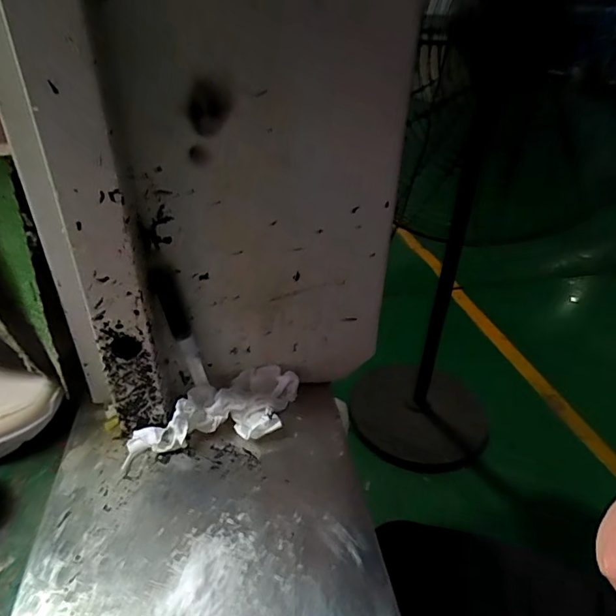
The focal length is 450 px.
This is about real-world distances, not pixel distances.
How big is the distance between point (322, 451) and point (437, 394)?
0.99 m

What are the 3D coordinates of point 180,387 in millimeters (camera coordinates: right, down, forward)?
(-118, 73, 420)

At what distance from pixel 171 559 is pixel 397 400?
1.04 m

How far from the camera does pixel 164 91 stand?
0.945 feet

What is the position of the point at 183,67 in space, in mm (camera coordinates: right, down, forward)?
(-77, -149, 281)

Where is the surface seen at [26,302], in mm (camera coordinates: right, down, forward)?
(-219, -4, 353)

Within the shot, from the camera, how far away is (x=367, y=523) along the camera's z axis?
1.111 ft

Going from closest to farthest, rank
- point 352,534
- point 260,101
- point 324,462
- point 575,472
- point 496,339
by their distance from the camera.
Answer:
point 260,101 → point 352,534 → point 324,462 → point 575,472 → point 496,339

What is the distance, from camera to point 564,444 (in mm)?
1249

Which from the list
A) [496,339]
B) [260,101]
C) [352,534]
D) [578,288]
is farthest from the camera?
[578,288]

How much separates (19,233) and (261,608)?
0.990ft

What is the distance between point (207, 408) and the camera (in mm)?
389

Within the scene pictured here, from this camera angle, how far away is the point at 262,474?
1.193ft

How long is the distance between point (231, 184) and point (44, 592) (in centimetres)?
29.2

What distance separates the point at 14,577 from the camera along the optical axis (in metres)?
0.32

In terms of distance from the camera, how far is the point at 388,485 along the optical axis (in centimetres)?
114.1

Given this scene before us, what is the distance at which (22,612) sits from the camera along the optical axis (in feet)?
0.91

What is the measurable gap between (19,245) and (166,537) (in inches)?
9.17

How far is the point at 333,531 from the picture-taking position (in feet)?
1.08

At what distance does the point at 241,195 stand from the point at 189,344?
0.13 m

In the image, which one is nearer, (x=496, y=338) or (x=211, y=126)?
(x=211, y=126)

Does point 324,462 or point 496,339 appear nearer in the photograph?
point 324,462

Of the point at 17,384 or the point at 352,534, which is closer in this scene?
the point at 352,534
